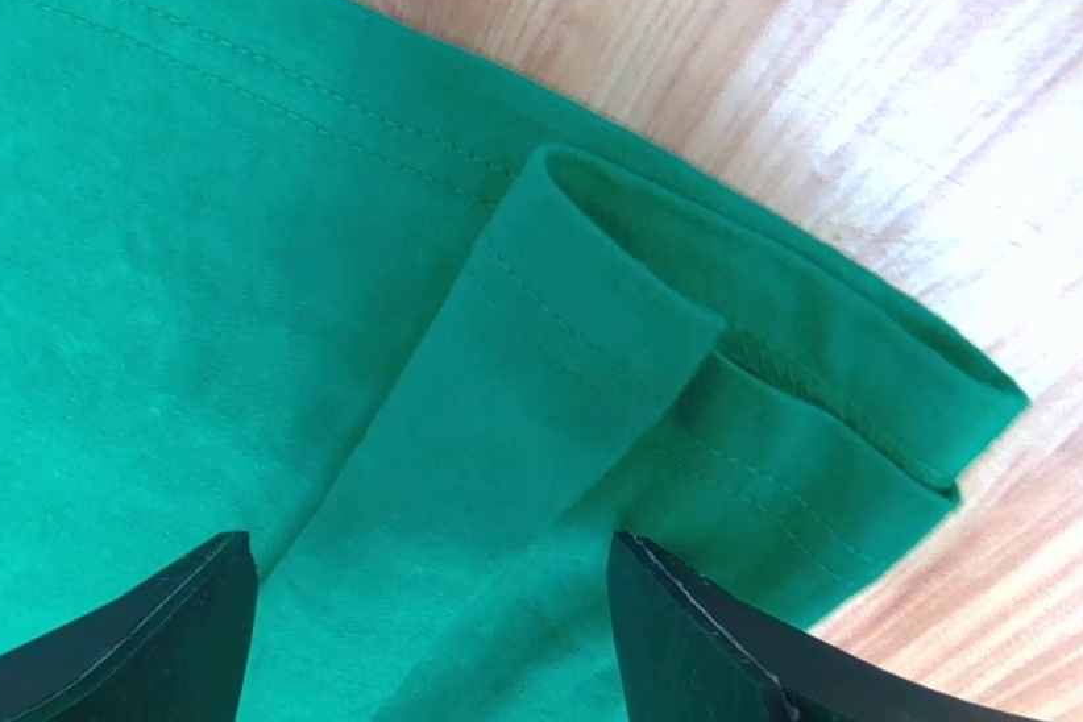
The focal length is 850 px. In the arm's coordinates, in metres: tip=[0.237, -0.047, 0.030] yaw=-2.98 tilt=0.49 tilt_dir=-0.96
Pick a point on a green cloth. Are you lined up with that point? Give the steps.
Green cloth: at (106, 272)
Where the gripper would land: (441, 525)
Offset right in the image ≈ -0.065 m
Offset up in the image ≈ 0.044 m
Image right, in the arm's axes = (cos(yaw), sin(yaw)) = (cos(-2.98), sin(-2.98)) = (-0.987, -0.161)
Image up, in the arm's axes = (-sin(yaw), cos(yaw)) = (0.161, -0.987)
Move = offset right * image right + offset up * image up = -0.065 * (-0.987, -0.161) + 0.044 * (0.161, -0.987) = (0.071, -0.033) m
New position = tip + move = (0.237, -0.047) + (0.071, -0.033) = (0.308, -0.080) m
Distance to move = sqrt(0.071^2 + (-0.033)^2) = 0.078 m
Lined up (within 0.02 m)? 0.078 >= 0.02, so no
